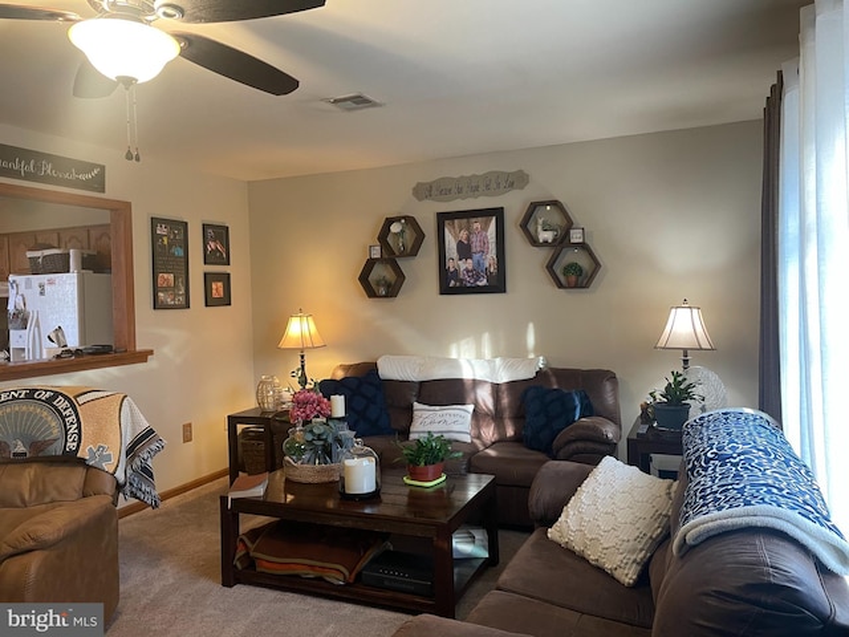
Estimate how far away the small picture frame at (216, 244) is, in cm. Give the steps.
Edges: (215, 223), (216, 265)
True size ≈ 33.8 cm
Apparent size = √((216 - 215)² + (265 - 223)²) = 42 px
Focal length ≈ 650 px
Depth = focal length × true size / apparent size = 650 × 33.8 / 42 = 523.1 cm
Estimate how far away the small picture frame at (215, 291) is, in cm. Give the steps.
Edges: (217, 272), (217, 307)
True size ≈ 27.9 cm
Apparent size = 307 - 272 = 35 px
Depth = focal length × true size / apparent size = 650 × 27.9 / 35 = 518.1 cm
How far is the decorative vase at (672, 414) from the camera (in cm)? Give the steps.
Edges: (654, 416), (689, 416)
True size ≈ 18.9 cm
Apparent size = 689 - 654 = 35 px
Depth = focal length × true size / apparent size = 650 × 18.9 / 35 = 351.0 cm
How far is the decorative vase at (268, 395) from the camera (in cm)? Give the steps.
Edges: (268, 375), (268, 412)
True size ≈ 28.1 cm
Apparent size = 412 - 375 = 37 px
Depth = focal length × true size / apparent size = 650 × 28.1 / 37 = 493.6 cm
